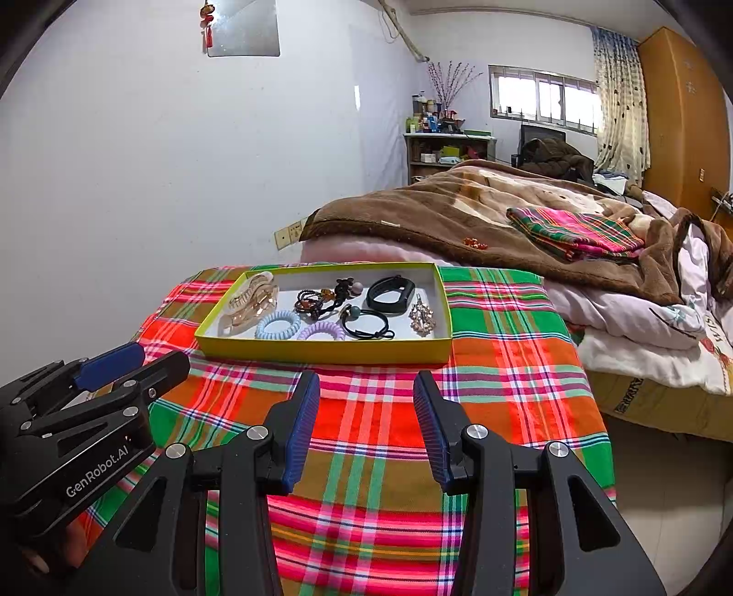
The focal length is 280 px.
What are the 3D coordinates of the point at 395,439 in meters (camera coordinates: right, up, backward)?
(0.024, -0.102, -0.201)

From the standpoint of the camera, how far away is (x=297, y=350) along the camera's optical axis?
10.46 inches

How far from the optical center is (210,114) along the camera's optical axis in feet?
2.49

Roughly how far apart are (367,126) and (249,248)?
116.1cm

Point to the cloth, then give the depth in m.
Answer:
(504, 349), 0.265 m

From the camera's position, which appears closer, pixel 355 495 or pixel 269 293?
pixel 355 495

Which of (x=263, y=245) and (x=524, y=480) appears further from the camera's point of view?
(x=263, y=245)

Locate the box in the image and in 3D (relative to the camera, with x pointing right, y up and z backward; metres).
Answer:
(325, 351), at (-0.036, -0.041, -0.262)

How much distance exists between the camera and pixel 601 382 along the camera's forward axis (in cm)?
38.8

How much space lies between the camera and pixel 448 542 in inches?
5.05

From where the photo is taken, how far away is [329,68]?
114.8 centimetres

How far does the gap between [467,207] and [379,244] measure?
0.33 meters

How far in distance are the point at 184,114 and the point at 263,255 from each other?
727mm

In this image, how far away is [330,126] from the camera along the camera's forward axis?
4.357 ft

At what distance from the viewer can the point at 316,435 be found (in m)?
0.21

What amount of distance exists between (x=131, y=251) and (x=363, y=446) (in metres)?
0.95

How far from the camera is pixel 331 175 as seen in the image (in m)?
1.45

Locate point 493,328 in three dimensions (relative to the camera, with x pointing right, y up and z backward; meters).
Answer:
(0.144, -0.024, -0.293)

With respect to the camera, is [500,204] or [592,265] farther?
[500,204]
